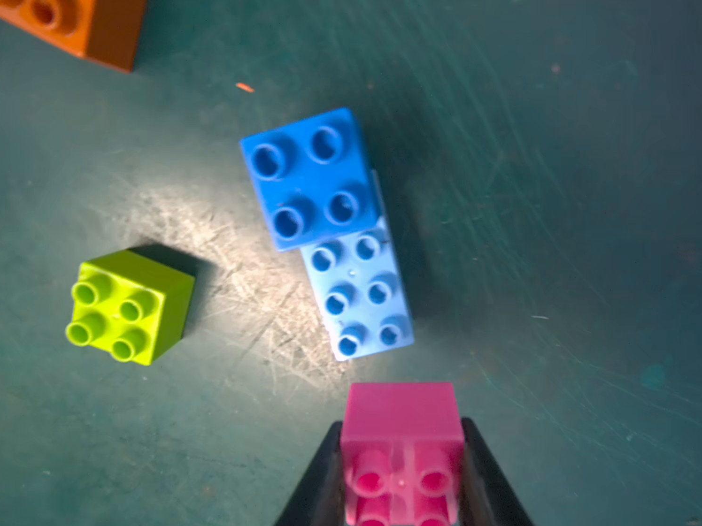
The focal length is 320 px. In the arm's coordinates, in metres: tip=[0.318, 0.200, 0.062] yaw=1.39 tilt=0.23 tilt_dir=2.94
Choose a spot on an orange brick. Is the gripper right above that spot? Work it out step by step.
Orange brick: pixel (72, 24)
Going straight down, the gripper lands at: (409, 456)
Error right in the picture ≈ -0.105 m
Error up in the picture ≈ 0.120 m
Picture right, in the arm's axes = (cos(yaw), sin(yaw)) = (cos(1.39), sin(1.39)) = (0.180, 0.984)
Picture up, in the arm's axes = (-sin(yaw), cos(yaw)) = (-0.984, 0.180)
Move = error right × picture right + error up × picture up = -0.105 × (0.180, 0.984) + 0.120 × (-0.984, 0.180) = (-0.137, -0.082) m
Goal = tip + move = (0.318, 0.200) + (-0.137, -0.082) = (0.181, 0.118) m
Length of the move = √((-0.137)² + (-0.082)²) = 0.160 m
Lined up (within 0.02 m)? 0.160 ≥ 0.02, so no
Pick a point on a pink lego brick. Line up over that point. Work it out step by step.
Pink lego brick: pixel (403, 453)
Going straight down, the gripper lands at: (409, 456)
Error right in the picture ≈ -0.002 m
Error up in the picture ≈ 0.015 m
Picture right, in the arm's axes = (cos(yaw), sin(yaw)) = (cos(1.39), sin(1.39)) = (0.180, 0.984)
Picture up, in the arm's axes = (-sin(yaw), cos(yaw)) = (-0.984, 0.180)
Move = error right × picture right + error up × picture up = -0.002 × (0.180, 0.984) + 0.015 × (-0.984, 0.180) = (-0.015, 0.001) m
Goal = tip + move = (0.318, 0.200) + (-0.015, 0.001) = (0.303, 0.201) m
Length of the move = √((-0.015)² + 0.001²) = 0.015 m
Already lined up (within 0.02 m)? 0.015 < 0.02, so yes
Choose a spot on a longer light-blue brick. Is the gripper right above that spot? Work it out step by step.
Longer light-blue brick: pixel (364, 297)
Going straight down, the gripper lands at: (409, 456)
Error right in the picture ≈ -0.016 m
Error up in the picture ≈ 0.037 m
Picture right, in the arm's axes = (cos(yaw), sin(yaw)) = (cos(1.39), sin(1.39)) = (0.180, 0.984)
Picture up, in the arm's axes = (-sin(yaw), cos(yaw)) = (-0.984, 0.180)
Move = error right × picture right + error up × picture up = -0.016 × (0.180, 0.984) + 0.037 × (-0.984, 0.180) = (-0.039, -0.009) m
Goal = tip + move = (0.318, 0.200) + (-0.039, -0.009) = (0.279, 0.191) m
Length of the move = √((-0.039)² + (-0.009)²) = 0.040 m
Lined up (within 0.02 m)? 0.040 ≥ 0.02, so no
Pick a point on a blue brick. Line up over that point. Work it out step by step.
Blue brick: pixel (307, 177)
Going straight down, the gripper lands at: (409, 456)
Error right in the picture ≈ -0.029 m
Error up in the picture ≈ 0.076 m
Picture right, in the arm's axes = (cos(yaw), sin(yaw)) = (cos(1.39), sin(1.39)) = (0.180, 0.984)
Picture up, in the arm's axes = (-sin(yaw), cos(yaw)) = (-0.984, 0.180)
Move = error right × picture right + error up × picture up = -0.029 × (0.180, 0.984) + 0.076 × (-0.984, 0.180) = (-0.080, -0.015) m
Goal = tip + move = (0.318, 0.200) + (-0.080, -0.015) = (0.238, 0.185) m
Length of the move = √((-0.080)² + (-0.015)²) = 0.081 m
Already lined up (within 0.02 m)? 0.081 ≥ 0.02, so no
